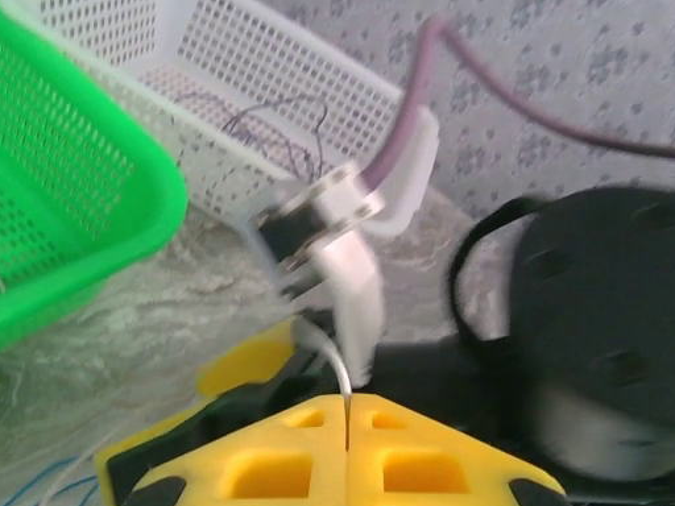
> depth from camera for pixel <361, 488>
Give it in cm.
The depth is 6.2 centimeters.
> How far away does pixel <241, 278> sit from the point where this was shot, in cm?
42.4 centimeters or so.
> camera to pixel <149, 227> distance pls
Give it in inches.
It's 11.4 inches away.
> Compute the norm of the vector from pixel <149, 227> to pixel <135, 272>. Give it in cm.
It comes to 10.6 centimeters.
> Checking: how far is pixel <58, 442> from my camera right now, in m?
Looks like 0.286 meters.
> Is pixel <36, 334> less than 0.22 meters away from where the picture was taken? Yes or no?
No.
